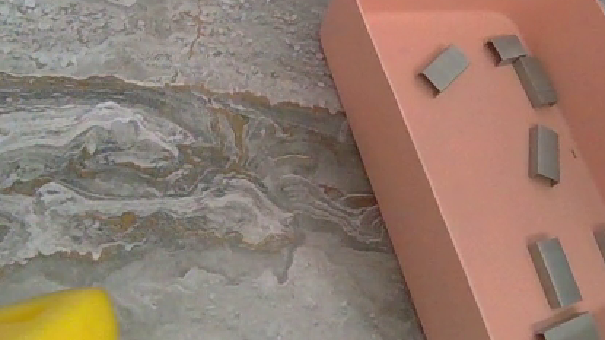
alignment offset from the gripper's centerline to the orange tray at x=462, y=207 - right by 31 mm; down by 63 mm
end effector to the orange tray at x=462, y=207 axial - 120 mm
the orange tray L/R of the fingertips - right
